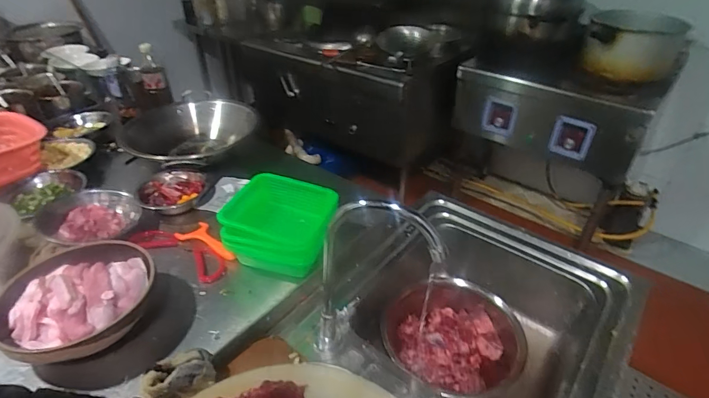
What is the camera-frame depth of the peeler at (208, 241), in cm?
79.4
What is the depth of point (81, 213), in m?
0.812
